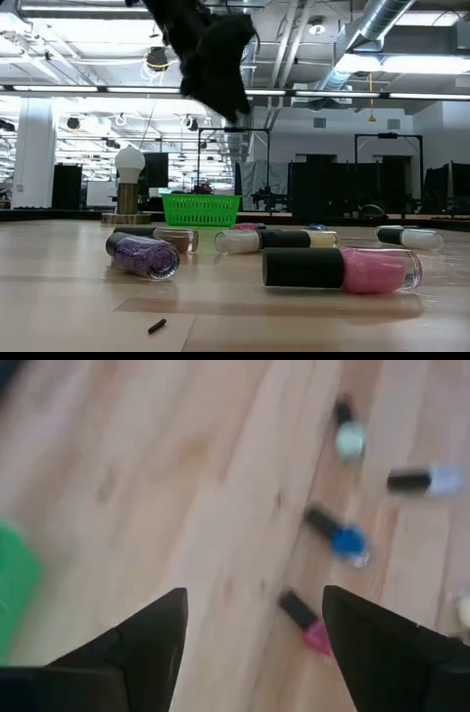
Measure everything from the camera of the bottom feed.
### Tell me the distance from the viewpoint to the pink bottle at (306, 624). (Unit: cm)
roughly 24.5 cm

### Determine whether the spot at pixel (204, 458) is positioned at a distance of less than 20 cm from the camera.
no

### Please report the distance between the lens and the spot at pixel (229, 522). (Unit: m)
roughly 0.283 m

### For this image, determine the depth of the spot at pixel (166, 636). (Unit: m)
roughly 0.078 m

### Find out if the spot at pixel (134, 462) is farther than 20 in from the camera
no

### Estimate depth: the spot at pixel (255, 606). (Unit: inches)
roughly 10.2 in

